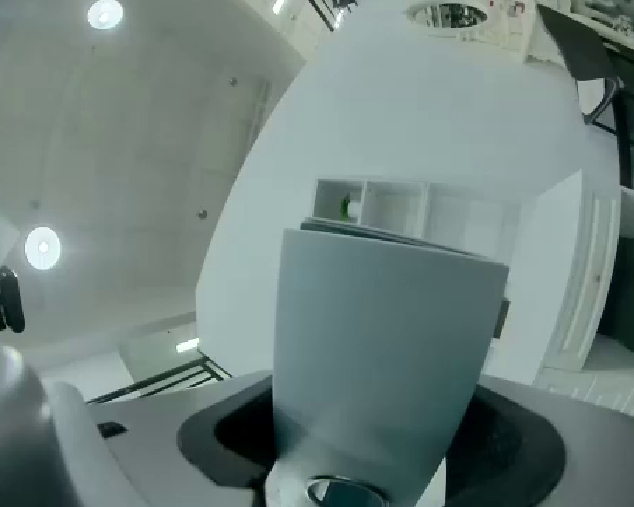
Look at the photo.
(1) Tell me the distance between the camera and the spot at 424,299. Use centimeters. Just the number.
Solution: 6.2
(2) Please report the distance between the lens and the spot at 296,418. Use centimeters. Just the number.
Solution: 7.6
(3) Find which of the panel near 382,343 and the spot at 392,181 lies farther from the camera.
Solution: spot at 392,181
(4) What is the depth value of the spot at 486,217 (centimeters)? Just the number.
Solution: 90.0
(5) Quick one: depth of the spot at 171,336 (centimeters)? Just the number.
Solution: 335.6
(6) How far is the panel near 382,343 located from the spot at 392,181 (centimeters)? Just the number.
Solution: 104.2
